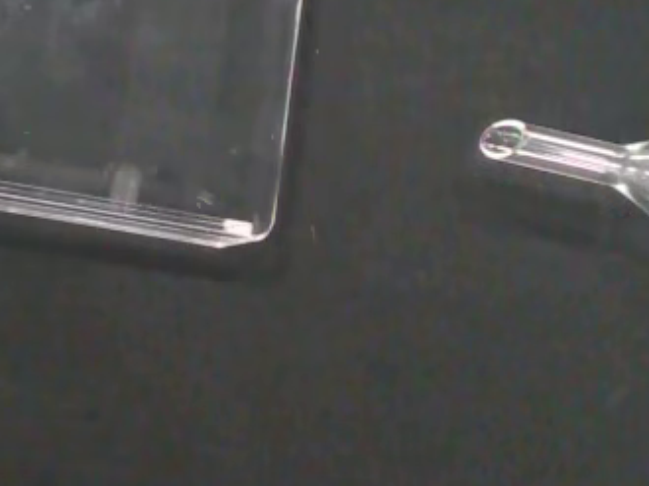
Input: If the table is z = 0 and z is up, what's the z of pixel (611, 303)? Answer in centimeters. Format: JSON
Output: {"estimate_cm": 0.0}
